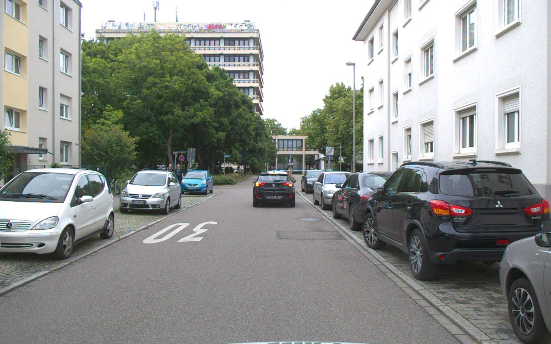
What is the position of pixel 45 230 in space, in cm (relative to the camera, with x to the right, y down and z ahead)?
(-416, 100, 846)

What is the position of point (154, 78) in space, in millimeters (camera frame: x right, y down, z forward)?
(-13219, -9754, 50962)

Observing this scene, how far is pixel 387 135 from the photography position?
83.9 feet

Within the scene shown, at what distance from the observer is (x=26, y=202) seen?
865 centimetres

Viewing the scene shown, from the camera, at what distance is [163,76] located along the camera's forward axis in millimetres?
48915

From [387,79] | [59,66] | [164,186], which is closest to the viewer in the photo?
[164,186]

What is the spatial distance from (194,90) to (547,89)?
44432 mm

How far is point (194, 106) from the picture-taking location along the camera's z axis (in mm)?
51011

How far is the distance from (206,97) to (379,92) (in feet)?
92.1

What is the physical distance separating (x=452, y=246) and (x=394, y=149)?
19090mm

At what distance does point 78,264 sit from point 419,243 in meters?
5.77

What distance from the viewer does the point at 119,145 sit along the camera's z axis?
28.7 m

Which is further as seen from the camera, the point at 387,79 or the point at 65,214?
the point at 387,79

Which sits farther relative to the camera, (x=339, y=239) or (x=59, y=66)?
(x=59, y=66)

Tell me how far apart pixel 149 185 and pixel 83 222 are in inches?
317

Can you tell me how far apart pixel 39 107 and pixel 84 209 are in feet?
66.6

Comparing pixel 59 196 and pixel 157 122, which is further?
pixel 157 122

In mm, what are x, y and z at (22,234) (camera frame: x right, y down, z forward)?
(-4408, 1044, 8185)

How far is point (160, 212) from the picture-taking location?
58.6ft

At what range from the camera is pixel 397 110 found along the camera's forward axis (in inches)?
980

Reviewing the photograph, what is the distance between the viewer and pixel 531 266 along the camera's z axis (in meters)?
4.07

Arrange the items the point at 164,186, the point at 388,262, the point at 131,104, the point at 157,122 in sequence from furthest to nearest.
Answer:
1. the point at 157,122
2. the point at 131,104
3. the point at 164,186
4. the point at 388,262

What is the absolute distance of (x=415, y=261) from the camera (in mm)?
6800
